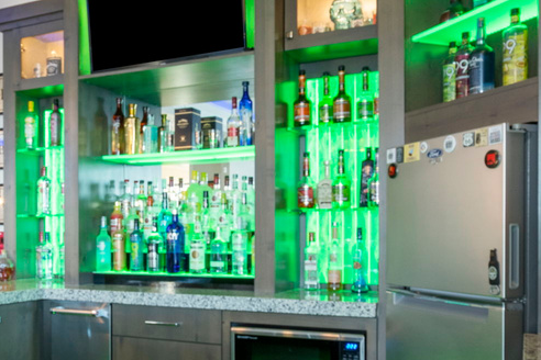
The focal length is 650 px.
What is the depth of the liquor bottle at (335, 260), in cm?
308.2
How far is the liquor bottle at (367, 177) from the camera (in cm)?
290.4
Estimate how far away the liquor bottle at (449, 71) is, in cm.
252.1
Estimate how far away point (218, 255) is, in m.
3.336
